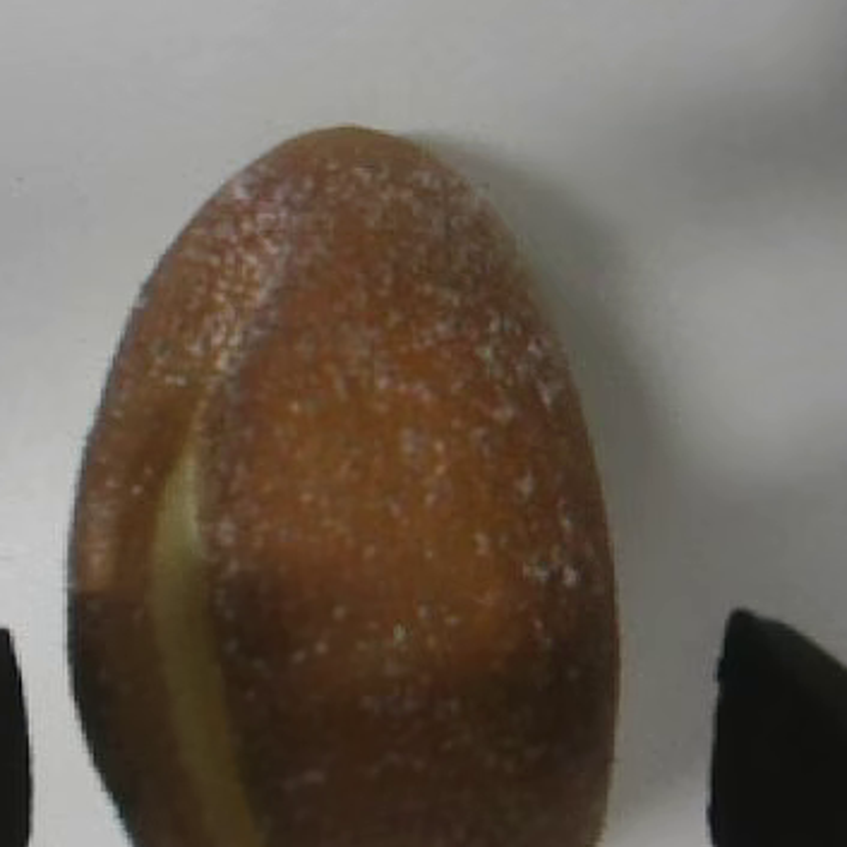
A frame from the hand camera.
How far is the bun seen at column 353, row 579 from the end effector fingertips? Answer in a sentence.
Right now, the bun seen at column 353, row 579 is 15mm from the gripper tips.
